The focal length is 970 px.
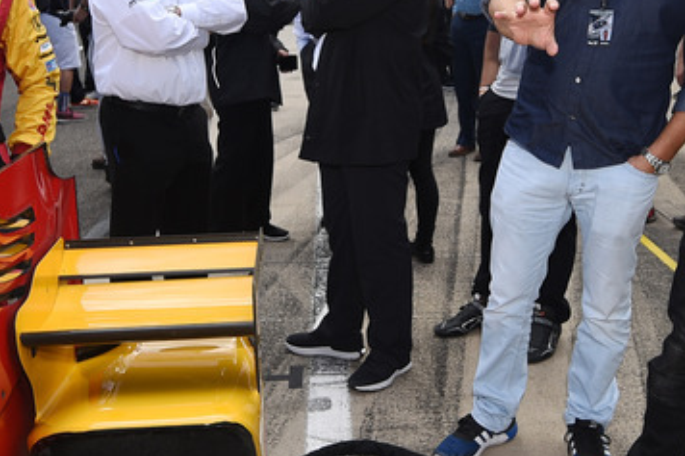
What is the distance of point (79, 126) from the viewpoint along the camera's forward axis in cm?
1065

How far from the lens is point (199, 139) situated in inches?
171

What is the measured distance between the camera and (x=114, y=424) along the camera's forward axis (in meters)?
1.73

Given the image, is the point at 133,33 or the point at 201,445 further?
the point at 133,33

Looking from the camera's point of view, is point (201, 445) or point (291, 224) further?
point (291, 224)

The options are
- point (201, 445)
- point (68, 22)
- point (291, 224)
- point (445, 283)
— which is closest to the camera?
point (201, 445)

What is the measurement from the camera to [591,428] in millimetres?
3375

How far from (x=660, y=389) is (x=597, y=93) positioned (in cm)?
89

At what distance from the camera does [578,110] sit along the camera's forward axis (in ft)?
9.88

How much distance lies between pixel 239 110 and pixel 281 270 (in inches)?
40.6

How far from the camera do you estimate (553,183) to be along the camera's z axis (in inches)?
123

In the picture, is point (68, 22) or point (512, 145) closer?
point (512, 145)

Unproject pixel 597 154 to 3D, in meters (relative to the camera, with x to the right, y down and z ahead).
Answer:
(0.77, -0.22, 3.01)

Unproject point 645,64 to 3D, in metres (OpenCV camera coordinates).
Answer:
(0.90, -0.49, 2.97)

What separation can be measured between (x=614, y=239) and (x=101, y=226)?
13.3ft

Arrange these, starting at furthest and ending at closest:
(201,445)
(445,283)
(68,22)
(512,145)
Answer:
1. (68,22)
2. (445,283)
3. (512,145)
4. (201,445)

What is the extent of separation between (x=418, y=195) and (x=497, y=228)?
2324mm

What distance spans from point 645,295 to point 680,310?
248cm

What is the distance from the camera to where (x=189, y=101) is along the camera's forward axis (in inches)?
168

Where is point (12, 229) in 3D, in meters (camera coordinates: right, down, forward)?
(-0.64, 0.00, 1.86)

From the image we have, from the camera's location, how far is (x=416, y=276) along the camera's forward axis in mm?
5494

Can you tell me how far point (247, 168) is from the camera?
17.5ft

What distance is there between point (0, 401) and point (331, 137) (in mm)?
2370
